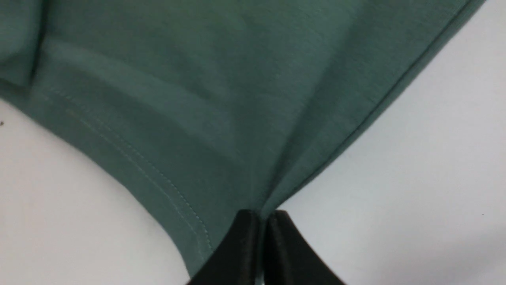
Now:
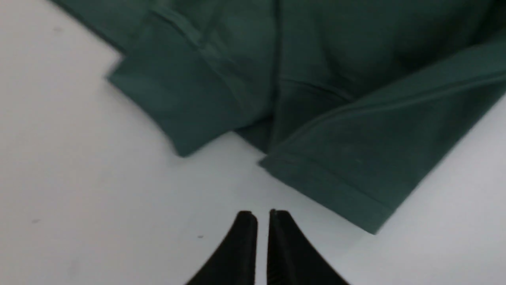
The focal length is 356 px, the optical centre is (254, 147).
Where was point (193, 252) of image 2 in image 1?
out of view
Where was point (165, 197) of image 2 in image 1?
out of view
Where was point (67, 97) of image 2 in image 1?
out of view
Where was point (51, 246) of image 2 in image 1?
out of view
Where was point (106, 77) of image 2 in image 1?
out of view
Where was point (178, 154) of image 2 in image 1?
out of view
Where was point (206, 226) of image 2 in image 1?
out of view
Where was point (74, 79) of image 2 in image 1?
out of view
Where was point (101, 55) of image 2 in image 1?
out of view
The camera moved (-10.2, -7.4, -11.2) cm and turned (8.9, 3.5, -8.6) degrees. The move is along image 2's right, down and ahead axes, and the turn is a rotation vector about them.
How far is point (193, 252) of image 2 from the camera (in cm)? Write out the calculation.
Same point in image 1: out of view, so can't triangulate
Estimated depth ≈ 26.9 cm
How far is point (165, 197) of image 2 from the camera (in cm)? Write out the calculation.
Same point in image 1: out of view, so can't triangulate
Estimated depth ≈ 26.0 cm
